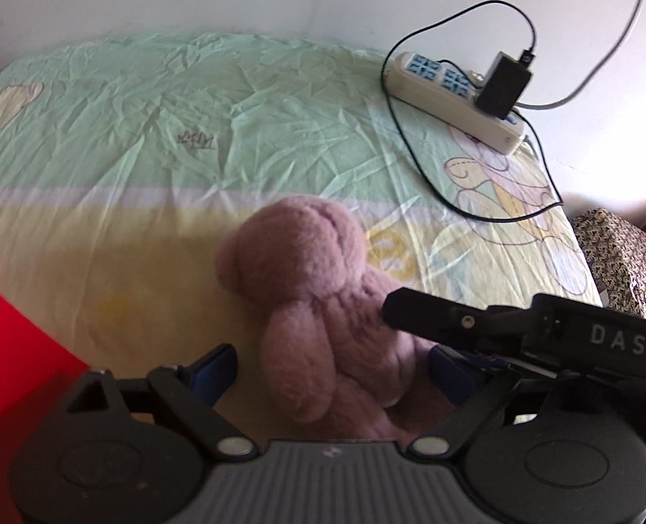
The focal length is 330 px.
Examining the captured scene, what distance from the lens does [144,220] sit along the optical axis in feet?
0.600

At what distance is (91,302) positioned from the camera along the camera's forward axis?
5.85 inches

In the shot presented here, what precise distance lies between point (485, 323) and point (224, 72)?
0.321m

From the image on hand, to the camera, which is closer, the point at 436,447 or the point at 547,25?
the point at 436,447

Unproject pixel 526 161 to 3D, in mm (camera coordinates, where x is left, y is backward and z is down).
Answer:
(-240, -330, -122)

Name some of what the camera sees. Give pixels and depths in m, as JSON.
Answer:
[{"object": "bed", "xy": [145, 158], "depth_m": 0.208}, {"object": "bear", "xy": [319, 310], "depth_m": 0.134}]

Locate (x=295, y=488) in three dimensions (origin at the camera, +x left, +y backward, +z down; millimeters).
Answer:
(5, -48, 39)

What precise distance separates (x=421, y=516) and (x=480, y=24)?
0.519m

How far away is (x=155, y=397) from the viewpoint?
0.262 ft

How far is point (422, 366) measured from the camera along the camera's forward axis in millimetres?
133

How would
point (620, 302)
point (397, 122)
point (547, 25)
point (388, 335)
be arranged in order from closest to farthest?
point (388, 335) < point (397, 122) < point (547, 25) < point (620, 302)

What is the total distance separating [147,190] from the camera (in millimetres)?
194

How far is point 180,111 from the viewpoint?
24.3 cm

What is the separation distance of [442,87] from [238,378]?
32.9 cm

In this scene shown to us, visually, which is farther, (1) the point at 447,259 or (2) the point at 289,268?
(1) the point at 447,259

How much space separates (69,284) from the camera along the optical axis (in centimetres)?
15.0

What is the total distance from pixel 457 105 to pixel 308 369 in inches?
12.16

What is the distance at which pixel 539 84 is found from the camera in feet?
1.341
